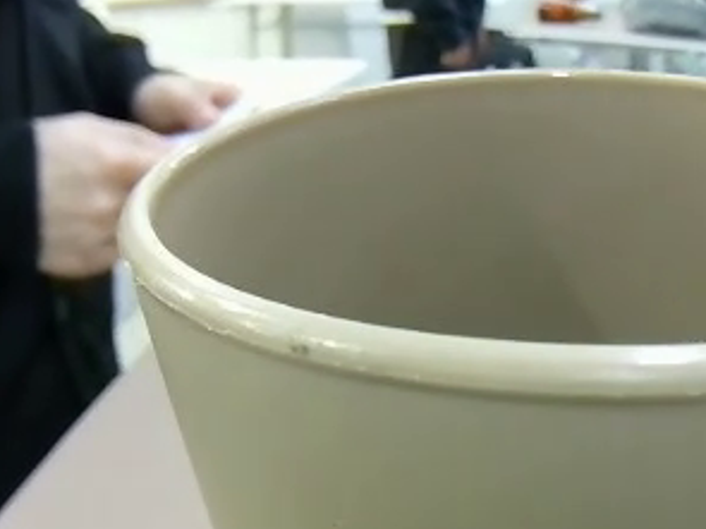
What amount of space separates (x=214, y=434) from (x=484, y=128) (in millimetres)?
61

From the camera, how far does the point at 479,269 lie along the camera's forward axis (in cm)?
11.4

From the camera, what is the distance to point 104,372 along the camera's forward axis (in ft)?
1.929

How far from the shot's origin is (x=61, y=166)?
1.427ft

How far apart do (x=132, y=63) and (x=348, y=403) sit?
591 millimetres

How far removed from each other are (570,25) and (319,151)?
2.284 m

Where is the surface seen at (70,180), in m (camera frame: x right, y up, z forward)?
(-0.147, 0.046, 0.437)

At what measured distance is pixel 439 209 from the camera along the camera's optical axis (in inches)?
4.35

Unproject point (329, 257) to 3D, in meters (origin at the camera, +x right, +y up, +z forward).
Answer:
(-0.003, 0.001, 0.105)

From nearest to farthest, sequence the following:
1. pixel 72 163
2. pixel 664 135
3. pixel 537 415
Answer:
pixel 537 415 < pixel 664 135 < pixel 72 163

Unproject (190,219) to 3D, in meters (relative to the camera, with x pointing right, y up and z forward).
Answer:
(-0.016, 0.005, 0.086)

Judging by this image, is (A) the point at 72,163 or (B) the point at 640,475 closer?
(B) the point at 640,475

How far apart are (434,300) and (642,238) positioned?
0.028 m

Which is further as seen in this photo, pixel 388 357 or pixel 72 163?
pixel 72 163

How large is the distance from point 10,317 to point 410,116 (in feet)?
1.509

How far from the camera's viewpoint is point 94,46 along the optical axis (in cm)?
59.6

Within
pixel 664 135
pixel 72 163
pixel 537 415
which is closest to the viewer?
pixel 537 415

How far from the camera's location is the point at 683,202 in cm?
10.5

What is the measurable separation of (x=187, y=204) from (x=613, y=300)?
0.059 m

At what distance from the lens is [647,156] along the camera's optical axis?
10.6cm

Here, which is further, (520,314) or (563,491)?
(520,314)

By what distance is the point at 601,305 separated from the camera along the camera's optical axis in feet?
0.372

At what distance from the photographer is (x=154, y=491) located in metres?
0.318
